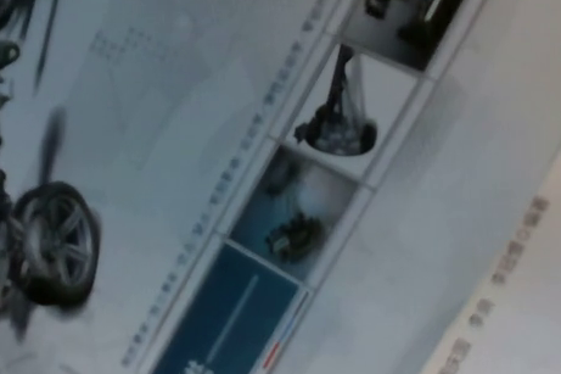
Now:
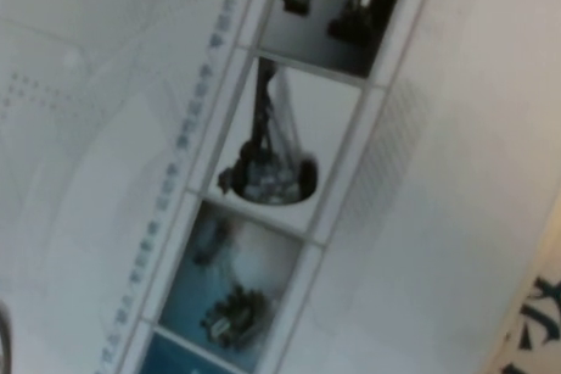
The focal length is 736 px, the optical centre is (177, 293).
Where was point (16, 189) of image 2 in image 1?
[112, 121]
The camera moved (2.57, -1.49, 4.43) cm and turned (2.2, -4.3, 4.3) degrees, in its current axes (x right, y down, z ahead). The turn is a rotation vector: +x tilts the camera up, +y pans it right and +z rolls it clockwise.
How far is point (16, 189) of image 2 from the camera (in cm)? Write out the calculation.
In image 1: (112, 121)
Lens distortion: small
Without the rotation = (112, 121) rotated by (-2.2, 4.3, -4.3) degrees = (156, 154)
Parallax in x = 156 − 16 = 140 px
Pixels from centre = 156 − 177 = -21 px
Depth = (focal length × move right − pixels from centre × move ahead) ÷ parallax = (736 × 2.57 − (-21) × 4.43) ÷ 140 = (1891.52 − (-93.03)) ÷ 140 = 1984.55 ÷ 140 = 14.2 cm
